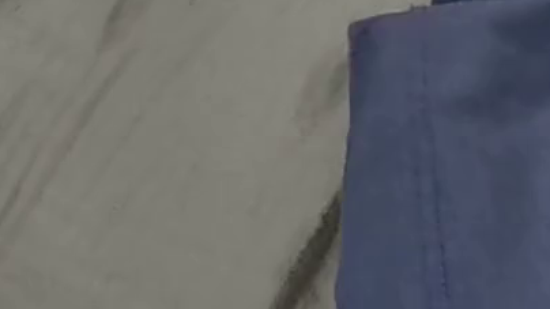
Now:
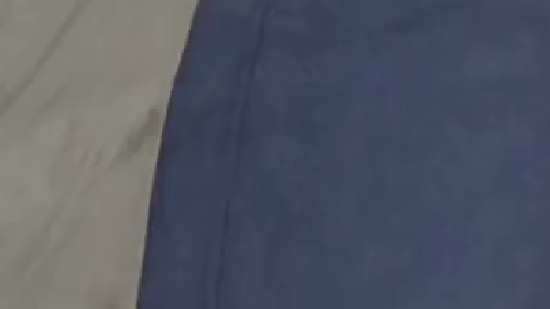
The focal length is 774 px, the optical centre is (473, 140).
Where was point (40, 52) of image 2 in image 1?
out of view
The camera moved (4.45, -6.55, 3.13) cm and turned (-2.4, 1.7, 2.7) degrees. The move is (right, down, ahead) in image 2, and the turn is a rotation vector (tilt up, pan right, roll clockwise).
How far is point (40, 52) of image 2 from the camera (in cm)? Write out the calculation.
Same point in image 1: out of view, so can't triangulate
Depth ≈ 17.4 cm
